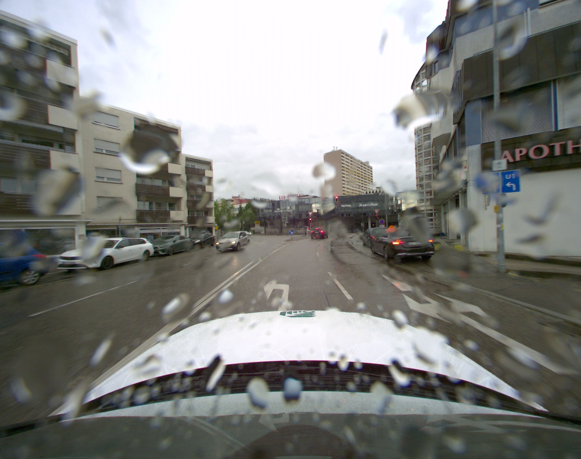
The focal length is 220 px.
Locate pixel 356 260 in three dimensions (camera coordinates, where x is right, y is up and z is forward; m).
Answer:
(2.75, -1.45, 9.74)

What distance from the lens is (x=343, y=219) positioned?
262ft

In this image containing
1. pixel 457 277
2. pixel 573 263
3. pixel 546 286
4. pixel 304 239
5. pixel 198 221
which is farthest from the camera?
pixel 198 221

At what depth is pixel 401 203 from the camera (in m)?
68.7

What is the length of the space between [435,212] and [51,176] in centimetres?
3203

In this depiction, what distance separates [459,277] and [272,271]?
5.79 metres

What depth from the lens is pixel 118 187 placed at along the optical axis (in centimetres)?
2229

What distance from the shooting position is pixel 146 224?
77.6 feet

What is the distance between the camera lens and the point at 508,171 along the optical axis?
627 cm

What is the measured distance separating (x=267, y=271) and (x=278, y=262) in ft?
6.96

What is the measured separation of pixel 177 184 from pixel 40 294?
2328 cm

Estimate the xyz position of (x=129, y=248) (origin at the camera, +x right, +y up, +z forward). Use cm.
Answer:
(-893, -110, 1179)

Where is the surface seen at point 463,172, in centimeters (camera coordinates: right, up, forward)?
(525, 173, 676)

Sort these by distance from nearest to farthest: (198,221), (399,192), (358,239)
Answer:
(358,239) → (198,221) → (399,192)

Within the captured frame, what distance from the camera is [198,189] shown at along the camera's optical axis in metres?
39.9

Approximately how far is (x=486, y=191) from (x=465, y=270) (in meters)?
2.43

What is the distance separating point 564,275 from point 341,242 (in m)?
15.8

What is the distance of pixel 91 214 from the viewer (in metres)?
20.7

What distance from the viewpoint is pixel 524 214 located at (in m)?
9.47

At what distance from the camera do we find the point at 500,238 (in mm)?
9887

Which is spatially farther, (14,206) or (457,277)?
(14,206)

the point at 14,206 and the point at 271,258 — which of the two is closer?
the point at 271,258

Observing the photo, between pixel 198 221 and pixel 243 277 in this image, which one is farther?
pixel 198 221
